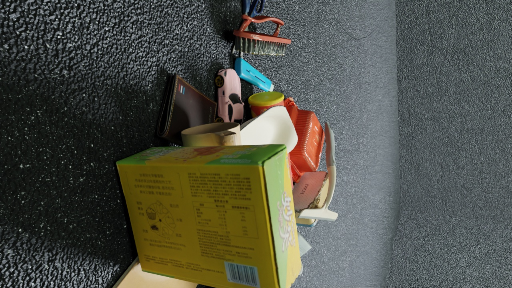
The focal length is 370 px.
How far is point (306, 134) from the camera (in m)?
0.861
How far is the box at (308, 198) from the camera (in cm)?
95.6
